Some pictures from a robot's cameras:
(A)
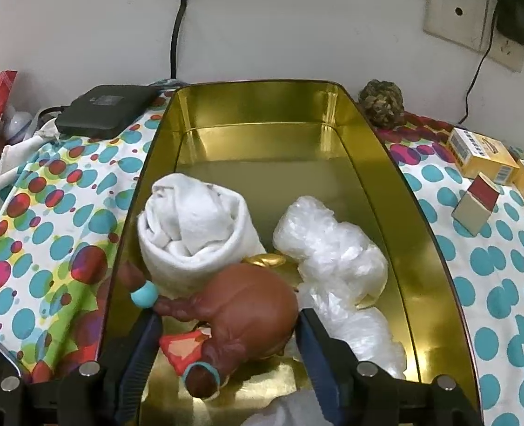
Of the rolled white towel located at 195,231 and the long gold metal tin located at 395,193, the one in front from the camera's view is the rolled white towel.
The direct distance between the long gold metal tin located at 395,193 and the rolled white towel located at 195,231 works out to 122 millimetres.
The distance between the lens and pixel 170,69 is 326 millimetres.
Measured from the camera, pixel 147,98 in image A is 310 millimetres away.
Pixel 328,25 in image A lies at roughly 269 millimetres from the camera.
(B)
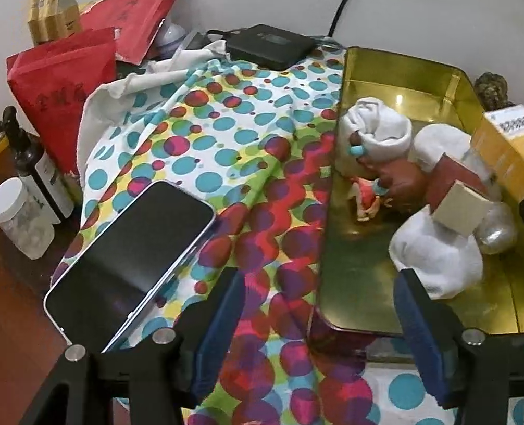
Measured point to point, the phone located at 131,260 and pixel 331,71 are 342 millimetres apart.
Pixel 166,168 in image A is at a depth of 201 millimetres.
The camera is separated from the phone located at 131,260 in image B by 217 millimetres.
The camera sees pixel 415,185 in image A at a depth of 230 millimetres.
